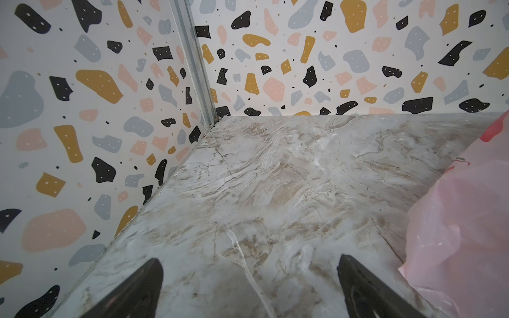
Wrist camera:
I need to know whether the thin pale pink plastic bag near (455, 267) is less than 6.3 inches from the hand's fingertips.
A) Yes B) No
Answer: B) No
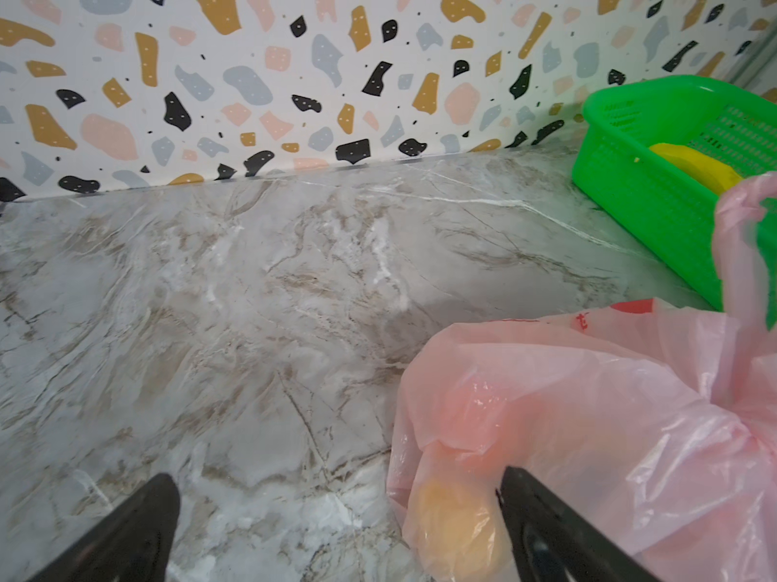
I need to know whether the plastic bag near (701, 465) is less than 16 inches from the hand's fingertips.
A) No B) Yes
Answer: B) Yes
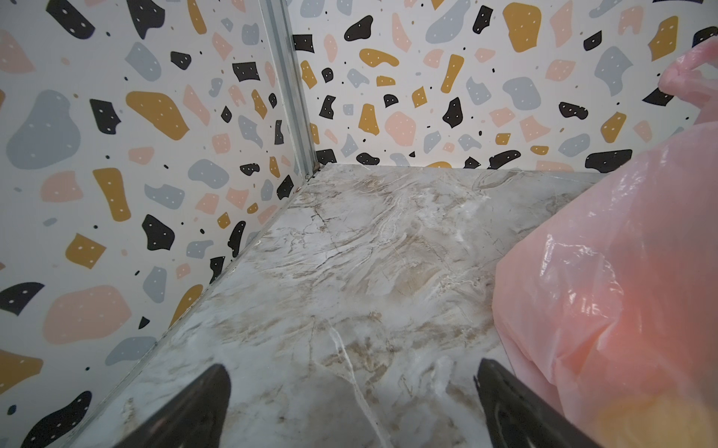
I need to know whether the plastic bag near (607, 290) is less than 4 inches from the hand's fingertips.
A) No B) Yes
Answer: A) No
